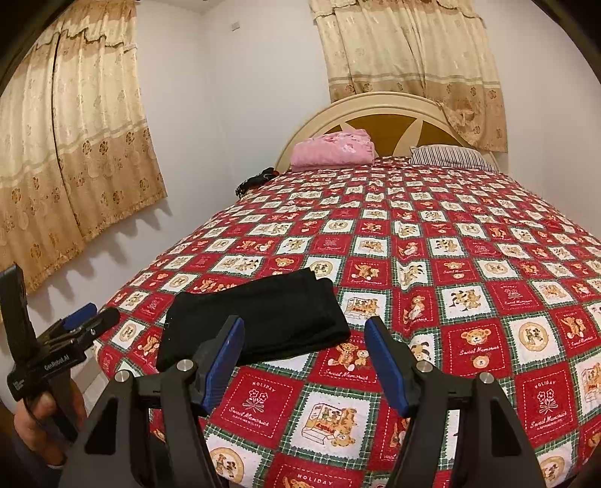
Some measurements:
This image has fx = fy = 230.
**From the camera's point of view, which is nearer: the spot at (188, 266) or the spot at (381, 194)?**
spot at (188, 266)

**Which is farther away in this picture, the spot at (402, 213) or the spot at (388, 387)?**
spot at (402, 213)

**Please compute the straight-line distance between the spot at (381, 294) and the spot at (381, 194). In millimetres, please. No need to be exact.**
560

